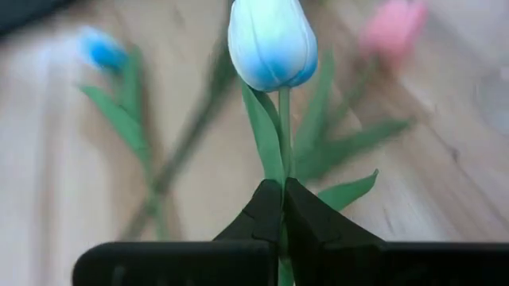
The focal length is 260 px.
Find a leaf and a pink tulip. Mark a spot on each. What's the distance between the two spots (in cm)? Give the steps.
Leaf: pixel (342, 194), depth ≈ 14.6 cm
Pink tulip: pixel (393, 28), depth ≈ 15.4 cm
Difference across the image ≈ 10.3 cm
Depth difference = 15.4 - 14.6 = 0.8 cm
Straight-line distance = √(difference across the image² + depth difference²) = √(10.3² + 0.8²) = 10.3 cm
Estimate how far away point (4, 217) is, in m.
0.195
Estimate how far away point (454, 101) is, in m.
0.155
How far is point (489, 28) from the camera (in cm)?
16.9
